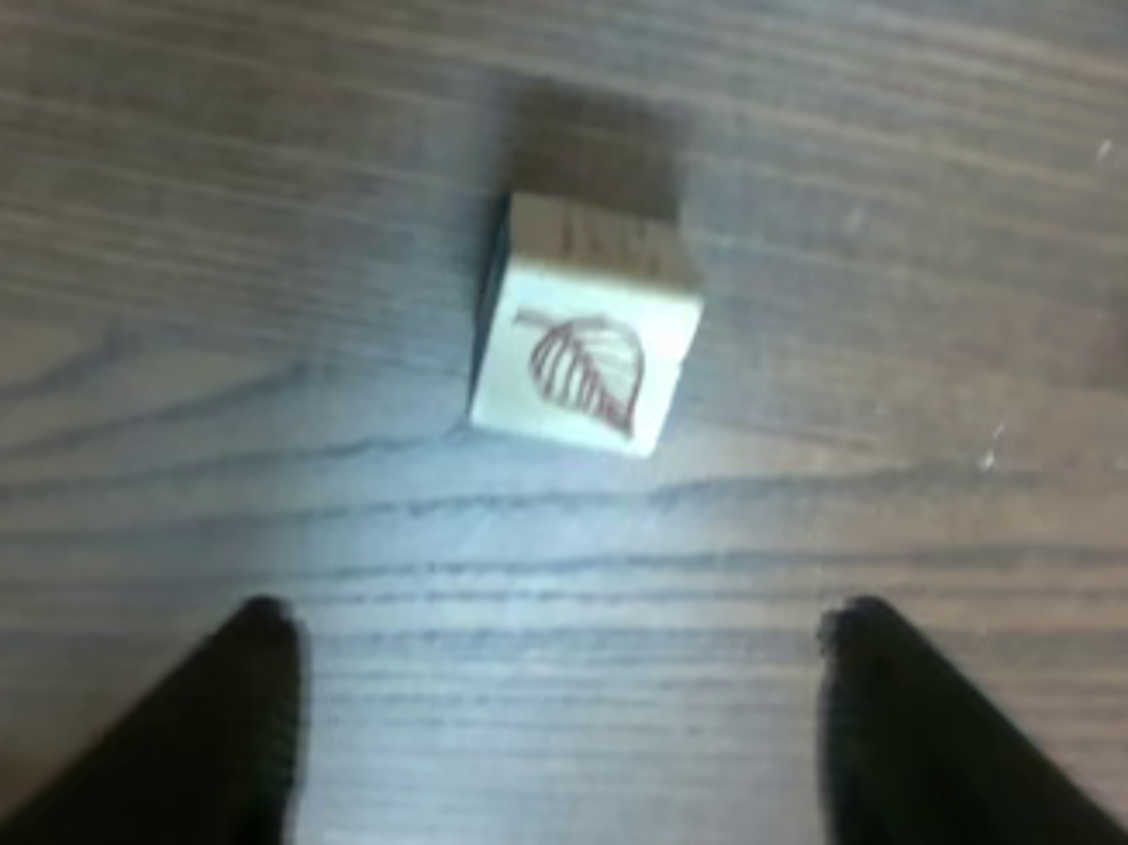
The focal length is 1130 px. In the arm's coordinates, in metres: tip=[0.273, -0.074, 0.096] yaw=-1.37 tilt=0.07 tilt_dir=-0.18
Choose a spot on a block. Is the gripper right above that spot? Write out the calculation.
Block: at (595, 301)
Where the gripper would land: (530, 298)
Gap right in the image ~ 0.009 m
Gap up in the image ~ -0.001 m
Image right, in the arm's axes = (cos(yaw), sin(yaw)) = (cos(-1.37), sin(-1.37)) = (0.199, -0.980)
Image up, in the arm's axes = (-sin(yaw), cos(yaw)) = (0.980, 0.199)
Move = gap right * image right + gap up * image up = 0.009 * (0.199, -0.980) + (-0.001) * (0.980, 0.199) = (0.001, -0.009) m
New position = tip + move = (0.273, -0.074) + (0.001, -0.009) = (0.274, -0.083) m
Length of the move = sqrt(0.001**2 + (-0.009)**2) = 0.009 m
Lined up (within 0.02 m)? 0.009 < 0.02, so yes
